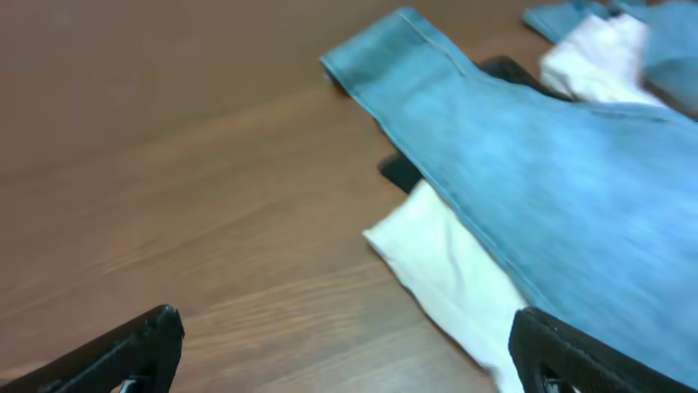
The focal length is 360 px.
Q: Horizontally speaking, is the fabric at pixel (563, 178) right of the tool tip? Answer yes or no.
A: yes
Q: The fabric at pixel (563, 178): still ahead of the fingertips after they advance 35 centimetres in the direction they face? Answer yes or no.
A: no
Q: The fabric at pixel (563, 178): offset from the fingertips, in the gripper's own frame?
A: right 19.9 centimetres, down 5.0 centimetres, forward 23.2 centimetres
